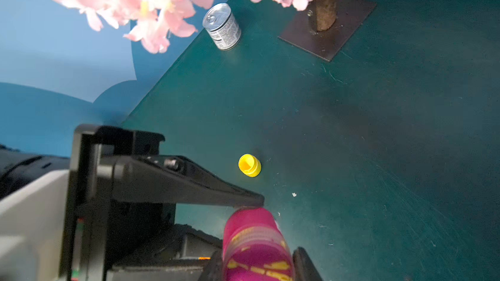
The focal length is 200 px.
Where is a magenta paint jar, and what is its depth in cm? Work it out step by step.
Position in the image: (257, 256)
Endpoints: (222, 260), (292, 260)
Span in pixels = 292 - 222 = 70 px
Actual span ≈ 2.9 cm
Depth = focal length * actual span / span in pixels = 200 * 2.9 / 70 = 8.3 cm
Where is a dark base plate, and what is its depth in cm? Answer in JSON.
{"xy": [322, 44], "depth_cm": 40.3}
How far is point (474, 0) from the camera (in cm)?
32.4
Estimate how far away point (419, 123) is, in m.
0.297
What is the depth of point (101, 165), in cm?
10.3
